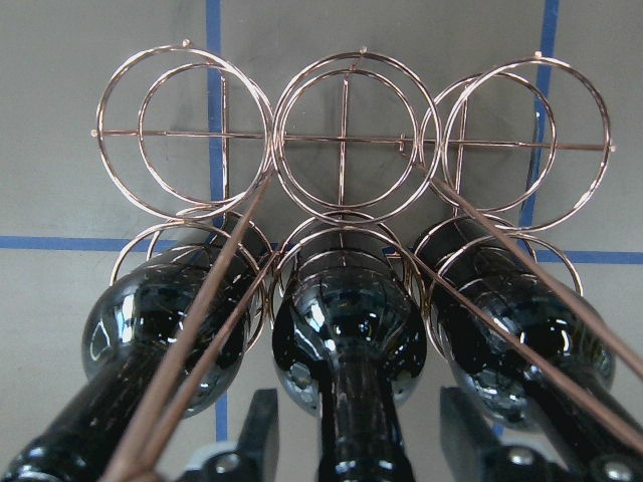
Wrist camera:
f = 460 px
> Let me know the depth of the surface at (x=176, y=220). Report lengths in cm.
That's 27.9 centimeters.
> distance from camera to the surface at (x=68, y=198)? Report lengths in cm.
The surface at (x=68, y=198) sits about 35.4 centimeters away.
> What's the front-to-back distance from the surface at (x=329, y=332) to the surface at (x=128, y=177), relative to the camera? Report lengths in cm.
Roughly 16.5 centimeters.
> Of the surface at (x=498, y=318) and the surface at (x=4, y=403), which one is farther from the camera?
The farther one is the surface at (x=4, y=403).
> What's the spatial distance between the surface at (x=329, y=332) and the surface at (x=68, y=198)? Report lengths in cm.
Close to 26.8 centimeters.
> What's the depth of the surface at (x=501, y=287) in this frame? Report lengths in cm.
Its depth is about 21.9 centimeters.
